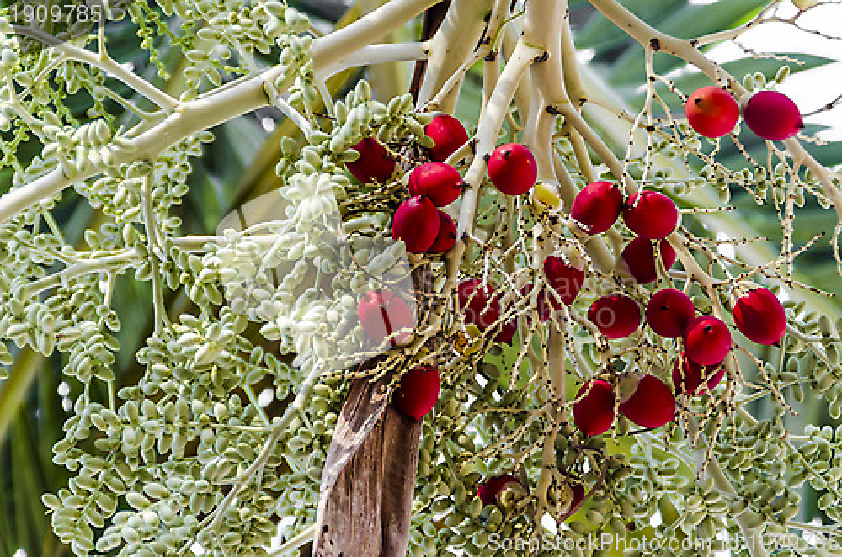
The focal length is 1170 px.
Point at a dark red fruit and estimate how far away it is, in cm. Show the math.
Pixel: (436, 182)
Edge pixels: (410, 177), (462, 187)
Size in the image = √((462 - 410)² + (187 - 177)²) = 53 px
Real size ≈ 2.5 cm
Distance from the camera = focal length × real size / size in the image = 1170 × 2.5 / 53 = 55.2 cm
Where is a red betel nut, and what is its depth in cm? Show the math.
Pixel: (760, 317)
Edge pixels: (745, 295), (778, 344)
Size in the image = √((778 - 745)² + (344 - 295)²) = 59 px
Real size ≈ 3.0 cm
Distance from the camera = focal length × real size / size in the image = 1170 × 3.0 / 59 = 59.5 cm
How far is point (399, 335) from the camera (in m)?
0.56
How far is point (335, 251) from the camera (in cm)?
54.3
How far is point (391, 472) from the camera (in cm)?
56.6
